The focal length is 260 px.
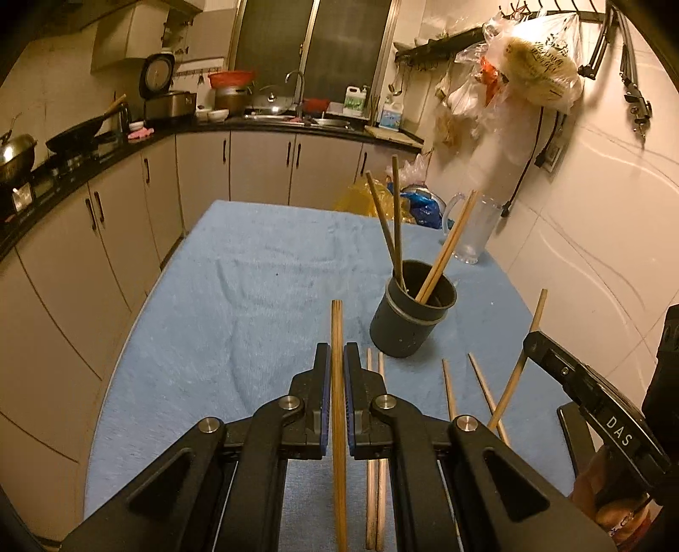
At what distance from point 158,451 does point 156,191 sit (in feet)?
4.49

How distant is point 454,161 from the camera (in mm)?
994

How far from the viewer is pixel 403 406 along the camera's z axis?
0.07m

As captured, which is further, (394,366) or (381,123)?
(381,123)

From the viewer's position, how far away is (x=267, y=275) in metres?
0.39

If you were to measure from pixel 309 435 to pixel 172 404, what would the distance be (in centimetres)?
23.5

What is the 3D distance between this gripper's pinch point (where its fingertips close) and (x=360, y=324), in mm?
230

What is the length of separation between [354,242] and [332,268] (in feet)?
0.34

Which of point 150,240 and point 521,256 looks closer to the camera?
point 521,256

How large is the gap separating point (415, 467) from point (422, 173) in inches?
53.50

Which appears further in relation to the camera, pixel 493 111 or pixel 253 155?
pixel 253 155

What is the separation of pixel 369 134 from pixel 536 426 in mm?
1501

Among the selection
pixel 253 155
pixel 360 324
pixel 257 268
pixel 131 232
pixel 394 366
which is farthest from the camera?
pixel 253 155

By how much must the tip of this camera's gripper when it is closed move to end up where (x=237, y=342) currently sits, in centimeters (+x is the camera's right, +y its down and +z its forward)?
(-12.1, 3.7, 16.4)

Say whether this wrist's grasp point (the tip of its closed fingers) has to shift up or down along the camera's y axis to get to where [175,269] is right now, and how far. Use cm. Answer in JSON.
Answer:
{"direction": "up", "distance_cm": 5.6}

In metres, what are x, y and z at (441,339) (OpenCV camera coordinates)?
(0.155, 0.083, 0.361)

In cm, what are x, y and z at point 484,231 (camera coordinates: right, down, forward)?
(32.4, -11.4, 50.3)

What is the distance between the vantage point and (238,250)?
427 mm

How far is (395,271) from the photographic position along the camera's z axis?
0.919 ft

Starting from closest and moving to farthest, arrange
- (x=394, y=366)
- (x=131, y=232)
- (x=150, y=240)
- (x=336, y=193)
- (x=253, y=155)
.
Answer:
(x=394, y=366) → (x=131, y=232) → (x=150, y=240) → (x=253, y=155) → (x=336, y=193)

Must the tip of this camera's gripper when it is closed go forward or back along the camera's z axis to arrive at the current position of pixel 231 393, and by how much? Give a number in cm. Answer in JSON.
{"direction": "forward", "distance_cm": 11.5}

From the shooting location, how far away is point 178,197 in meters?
1.38

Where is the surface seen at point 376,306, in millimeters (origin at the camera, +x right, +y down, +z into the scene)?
(59, 35, 389)

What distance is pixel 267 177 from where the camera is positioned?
138.7 centimetres

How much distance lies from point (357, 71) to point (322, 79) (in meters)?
0.27

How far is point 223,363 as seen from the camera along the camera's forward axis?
0.883 ft

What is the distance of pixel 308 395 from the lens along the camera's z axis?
0.09m
